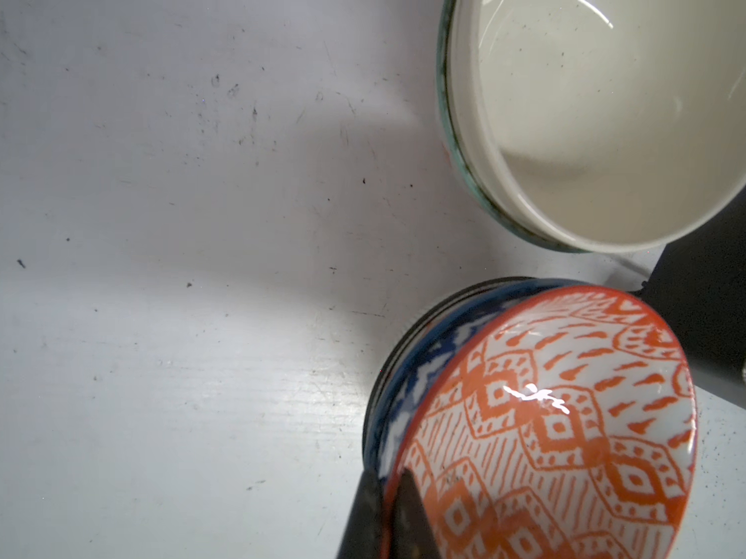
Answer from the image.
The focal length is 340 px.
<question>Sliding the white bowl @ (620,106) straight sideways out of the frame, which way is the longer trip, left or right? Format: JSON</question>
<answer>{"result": "left"}</answer>
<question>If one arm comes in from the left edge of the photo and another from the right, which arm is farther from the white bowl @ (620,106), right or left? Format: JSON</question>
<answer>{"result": "left"}</answer>
